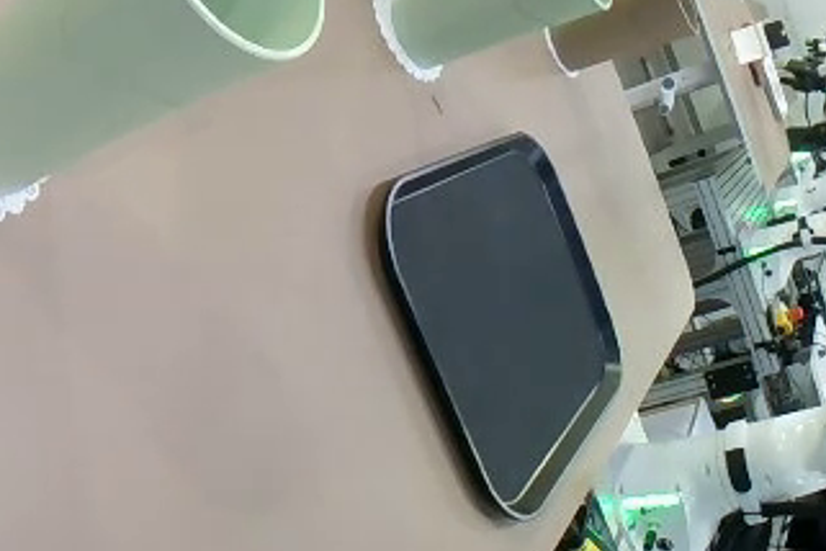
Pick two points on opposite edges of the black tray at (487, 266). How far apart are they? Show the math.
True size ~ 27.3 cm
Opposite edges: (446, 163), (567, 464)
Apparent size = sqrt((567 - 446)**2 + (464 - 163)**2) = 324 px
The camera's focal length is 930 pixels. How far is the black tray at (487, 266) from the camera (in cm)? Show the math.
Depth = focal length * true size / apparent size = 930 * 27.3 / 324 = 78.4 cm
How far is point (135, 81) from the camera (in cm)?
27.7
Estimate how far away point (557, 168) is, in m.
1.01
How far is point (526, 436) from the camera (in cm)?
75.2
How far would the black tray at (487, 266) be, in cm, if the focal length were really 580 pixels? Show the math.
Depth = focal length * true size / apparent size = 580 * 27.3 / 324 = 48.9 cm
